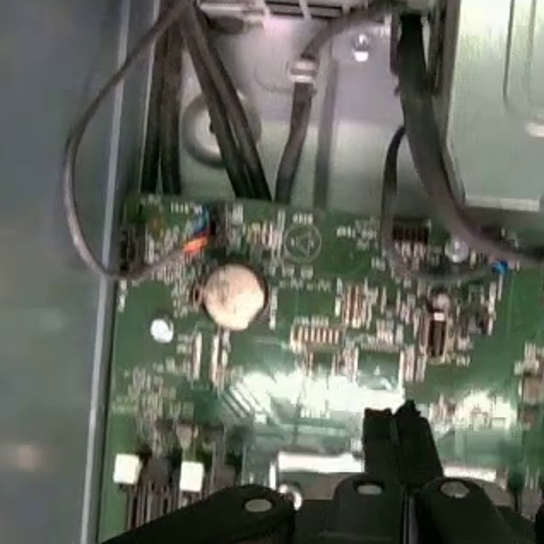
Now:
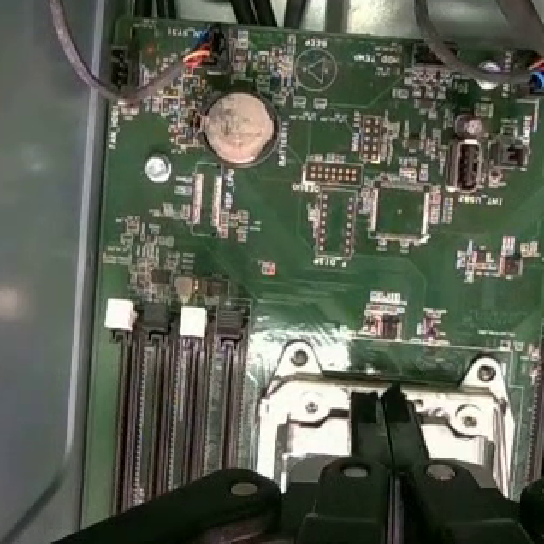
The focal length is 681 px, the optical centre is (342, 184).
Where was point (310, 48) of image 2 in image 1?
[297, 223]
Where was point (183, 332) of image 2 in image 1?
[183, 486]
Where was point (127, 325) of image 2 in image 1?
[132, 479]
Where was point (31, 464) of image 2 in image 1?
out of view
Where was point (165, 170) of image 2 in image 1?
[167, 330]
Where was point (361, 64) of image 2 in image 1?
[343, 238]
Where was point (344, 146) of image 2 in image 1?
[328, 310]
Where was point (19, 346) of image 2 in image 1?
[38, 511]
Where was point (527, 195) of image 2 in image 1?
[492, 356]
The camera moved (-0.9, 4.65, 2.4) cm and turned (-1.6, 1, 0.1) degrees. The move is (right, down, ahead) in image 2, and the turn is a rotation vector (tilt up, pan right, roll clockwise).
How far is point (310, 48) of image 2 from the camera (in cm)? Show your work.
Match in image 1: (297, 223)
Lens distortion: small
With the camera's turn undone = (297, 223) rotated by (1.6, -1, -0.1) degrees = (285, 204)
Disparity in y = 204 - 48 = 156 px
Pixels from centre = 204 - 184 = 20 px
Depth = (focal length * move down - pixels from centre * move ahead) / disparity = (681 * 4.65 - 20 * 2.4) / 156 = (3166.65 - 48) / 156 = 3118.65 / 156 = 20.0 cm
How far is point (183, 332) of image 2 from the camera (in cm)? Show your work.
Match in image 1: (183, 486)
Lens distortion: small
With the camera's turn undone = (183, 486) rotated by (1.6, -1, -0.1) degrees = (173, 465)
Disparity in y = 465 - 332 = 133 px
Pixels from centre = 465 - 184 = 281 px
Depth = (focal length * move down - pixels from centre * move ahead) / disparity = (681 * 4.65 - 281 * 2.4) / 133 = (3166.65 - 674.4) / 133 = 2492.25 / 133 = 18.7 cm
